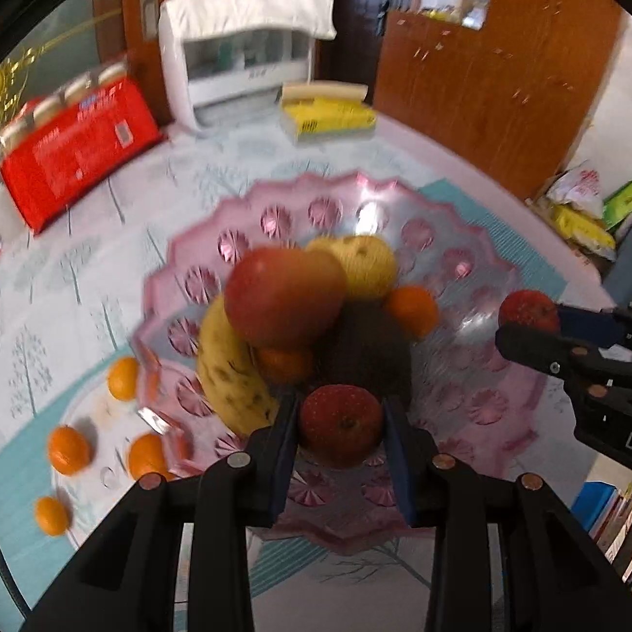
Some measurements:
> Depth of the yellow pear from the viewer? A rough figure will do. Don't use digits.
one hundred eighty-seven millimetres
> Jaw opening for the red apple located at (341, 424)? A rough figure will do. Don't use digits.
thirty millimetres
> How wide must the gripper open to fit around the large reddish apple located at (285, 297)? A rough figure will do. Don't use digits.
sixty-five millimetres
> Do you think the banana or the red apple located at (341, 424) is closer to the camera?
the red apple
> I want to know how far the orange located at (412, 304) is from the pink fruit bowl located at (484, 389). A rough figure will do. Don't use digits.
seventy-eight millimetres
